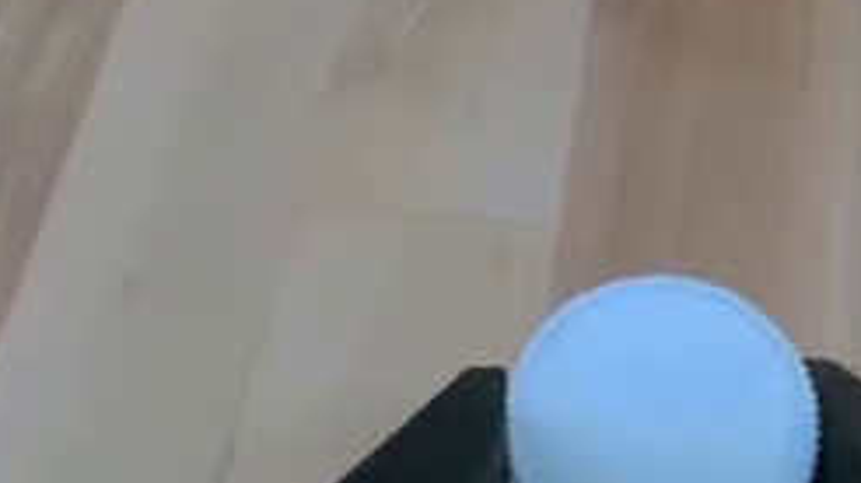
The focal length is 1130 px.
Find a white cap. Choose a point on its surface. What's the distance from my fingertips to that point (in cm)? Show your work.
Where the fingertips would meet: pixel (635, 414), depth ≈ 10.9 cm
White cap: pixel (663, 428), depth ≈ 9.1 cm
Forward = object depth − fingertip depth = 9.1 − 10.9 = -1.8 cm
Right of the fingertips ≈ 0.1 cm
Down from the fingertips ≈ -0.2 cm
Straight-line distance = √(forward² + right² + down²) = √((-1.8)² + 0.1² + (-0.2)²) = 1.8 cm
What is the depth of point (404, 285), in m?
0.174
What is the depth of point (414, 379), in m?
0.166
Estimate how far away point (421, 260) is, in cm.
17.5
